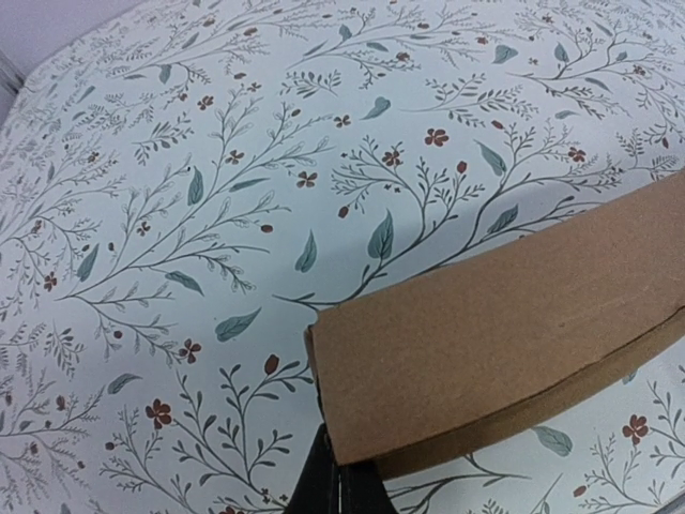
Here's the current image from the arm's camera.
Need depth of pixel column 188, row 119 from the camera. I need it in metres. No need to be exact. Reply in plain English. -> About 0.28 m.
Of the two, pixel column 625, row 103 and pixel column 367, row 472, which is closest to the camera? Reply in plain English. -> Pixel column 367, row 472 is nearer.
From this vantage point, how far off is the carton at column 503, row 333 (metres)? No need to be exact. Reply in plain English. -> About 0.08 m from the camera.
From this vantage point, how far off is pixel column 350, row 472 (metres)? No need to be exact. Reply in plain English. -> It's 0.07 m away.
Need the farther of pixel column 340, row 383 and pixel column 273, row 231 from the camera. Reply in plain English. -> Pixel column 273, row 231 sits farther back.
